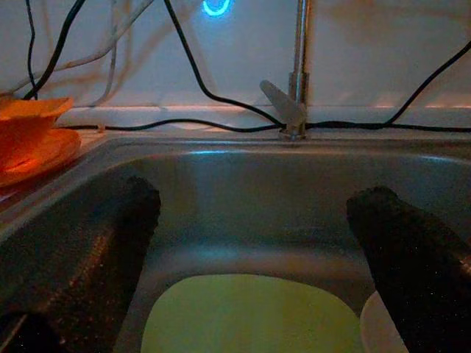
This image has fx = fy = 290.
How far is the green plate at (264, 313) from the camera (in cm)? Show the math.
True size ≈ 22.7 cm
Edges: (150, 313), (353, 313)
Size in pixels = 353 - 150 = 203 px
Depth = focal length * true size / size in pixels = 290 * 22.7 / 203 = 32.4 cm
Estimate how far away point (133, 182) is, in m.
0.094
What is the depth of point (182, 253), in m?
0.399
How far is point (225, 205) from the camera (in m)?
0.396
